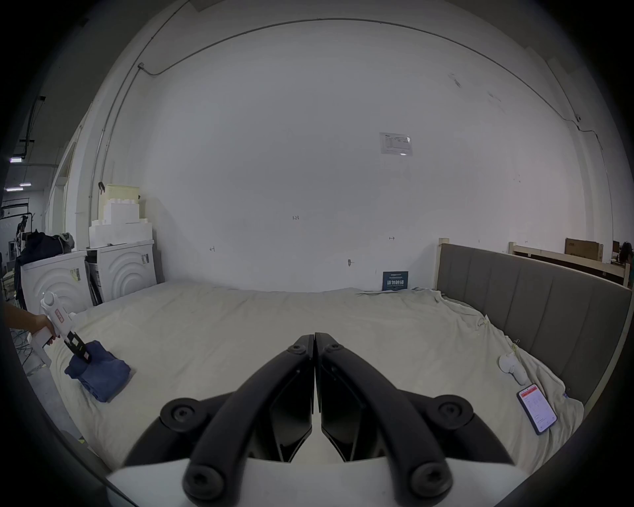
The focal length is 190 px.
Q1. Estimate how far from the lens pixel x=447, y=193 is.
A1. From the lens, pixel x=447, y=193 is about 1043 millimeters away.

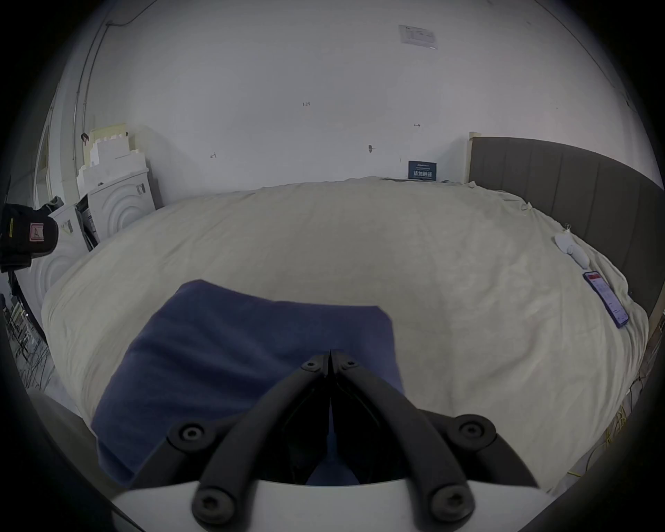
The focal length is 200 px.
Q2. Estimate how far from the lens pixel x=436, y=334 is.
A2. From the lens, pixel x=436, y=334 is about 166 millimeters away.

